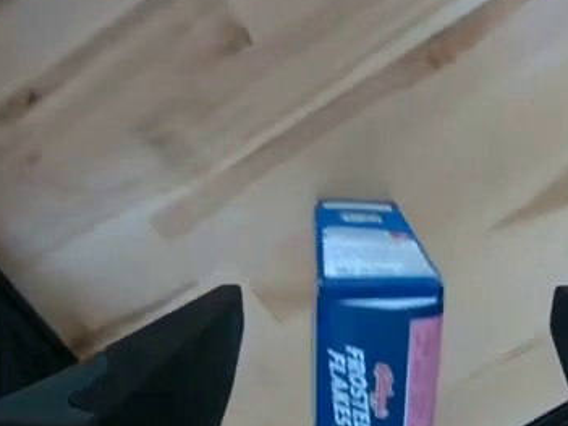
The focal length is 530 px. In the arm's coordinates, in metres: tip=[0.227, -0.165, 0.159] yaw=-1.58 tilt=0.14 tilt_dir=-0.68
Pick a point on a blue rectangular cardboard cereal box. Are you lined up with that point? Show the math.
Blue rectangular cardboard cereal box: pixel (377, 334)
Going straight down, the gripper lands at: (348, 178)
Gap right in the image ≈ 0.001 m
Gap up in the image ≈ -0.029 m
Image right, in the arm's axes = (cos(yaw), sin(yaw)) = (cos(-1.58), sin(-1.58)) = (-0.009, -1.000)
Image up, in the arm's axes = (-sin(yaw), cos(yaw)) = (1.000, -0.009)
Move = gap right × image right + gap up × image up = 0.001 × (-0.009, -1.000) + (-0.029) × (1.000, -0.009) = (-0.029, -0.001) m
New position = tip + move = (0.227, -0.165) + (-0.029, -0.001) = (0.198, -0.166) m
Length of the move = √((-0.029)² + (-0.001)²) = 0.029 m
Lined up (within 0.02 m)? 0.029 ≥ 0.02, so no
